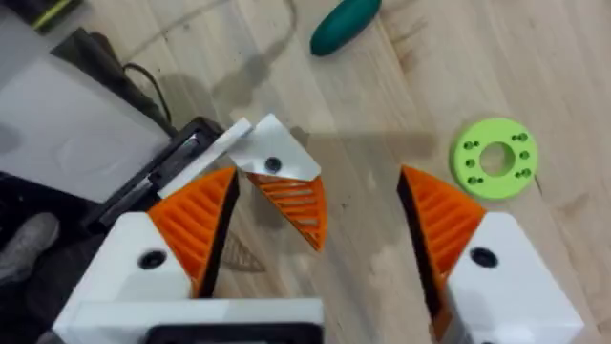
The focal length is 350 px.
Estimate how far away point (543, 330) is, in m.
0.09
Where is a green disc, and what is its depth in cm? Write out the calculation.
Location: (503, 132)
Opposite edges: (450, 159), (537, 159)
Size in the image = 537 - 450 = 87 px
True size ≈ 9.3 cm
Depth = focal length · true size / size in the image = 350 · 9.3 / 87 = 37.4 cm
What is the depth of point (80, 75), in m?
0.16
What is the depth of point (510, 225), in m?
0.13
